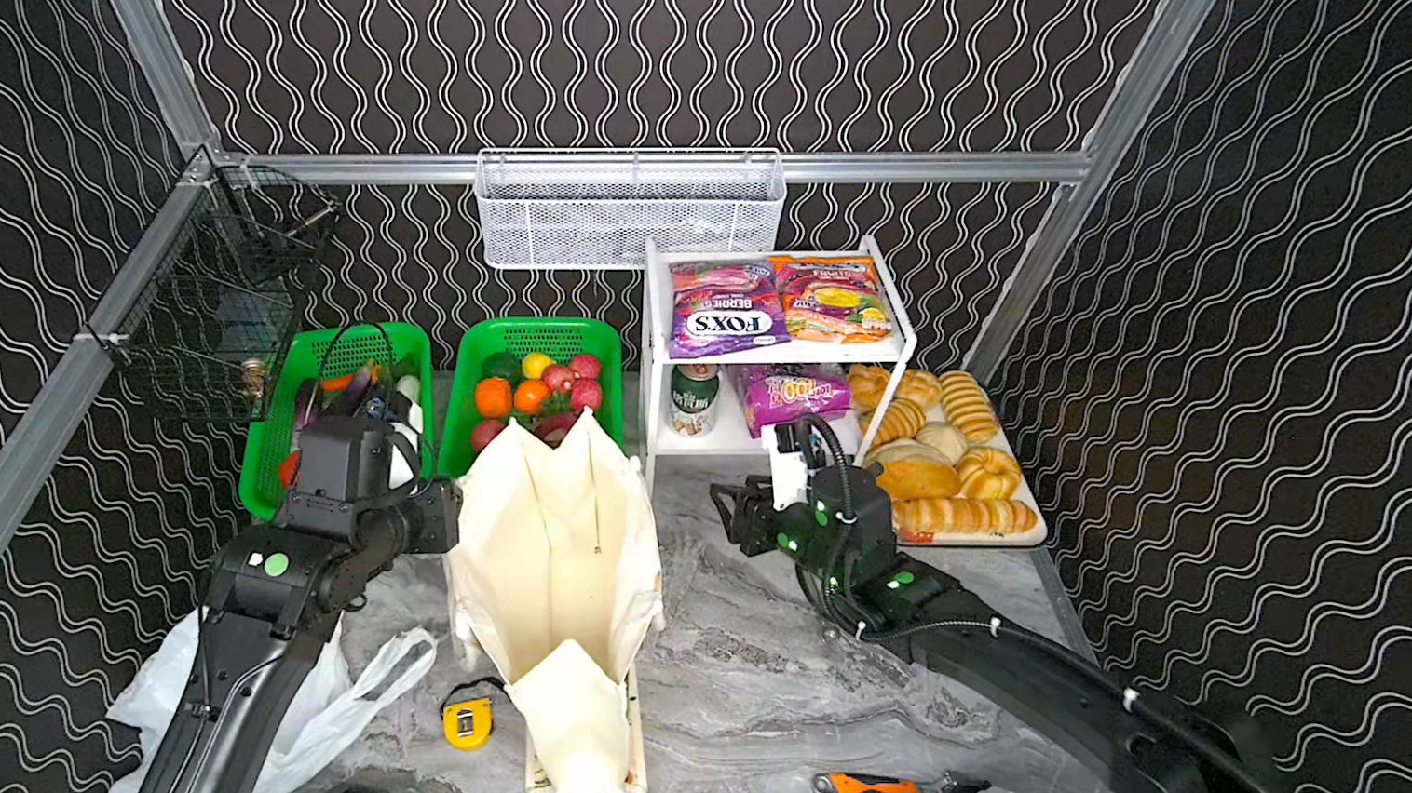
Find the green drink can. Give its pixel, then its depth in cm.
(693, 389), 86.3 cm
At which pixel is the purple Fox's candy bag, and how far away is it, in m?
(712, 306), 0.794 m
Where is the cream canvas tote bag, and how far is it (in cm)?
(551, 559), 98.9 cm
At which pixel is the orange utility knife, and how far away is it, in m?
(849, 786), 0.801 m
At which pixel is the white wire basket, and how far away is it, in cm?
(529, 208), 86.6 cm
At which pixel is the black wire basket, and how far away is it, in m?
(207, 324), 0.953 m
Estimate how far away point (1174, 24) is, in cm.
79.5
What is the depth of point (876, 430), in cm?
88.7
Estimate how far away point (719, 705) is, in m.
0.871
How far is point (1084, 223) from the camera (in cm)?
98.6
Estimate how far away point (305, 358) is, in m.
1.150
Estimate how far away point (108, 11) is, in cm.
78.2
